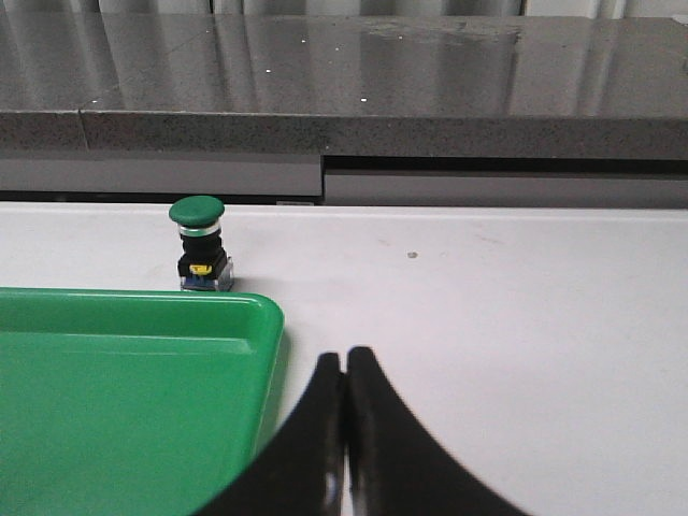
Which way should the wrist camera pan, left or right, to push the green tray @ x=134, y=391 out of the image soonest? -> right
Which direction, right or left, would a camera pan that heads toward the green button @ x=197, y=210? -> left
